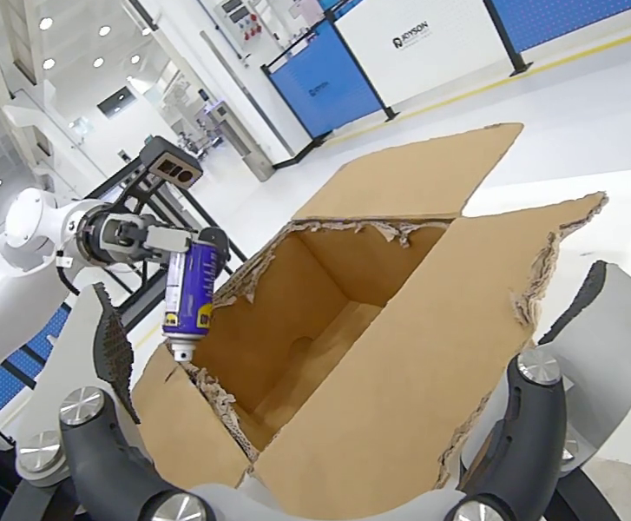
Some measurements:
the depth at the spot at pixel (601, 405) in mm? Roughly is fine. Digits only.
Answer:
78
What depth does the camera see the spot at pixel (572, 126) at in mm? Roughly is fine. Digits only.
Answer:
1950
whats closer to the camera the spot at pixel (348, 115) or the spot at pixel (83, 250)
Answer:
spot at pixel (83, 250)
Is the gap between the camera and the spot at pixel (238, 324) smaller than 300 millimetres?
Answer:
no
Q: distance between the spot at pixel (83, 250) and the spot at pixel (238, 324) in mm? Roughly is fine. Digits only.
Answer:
196
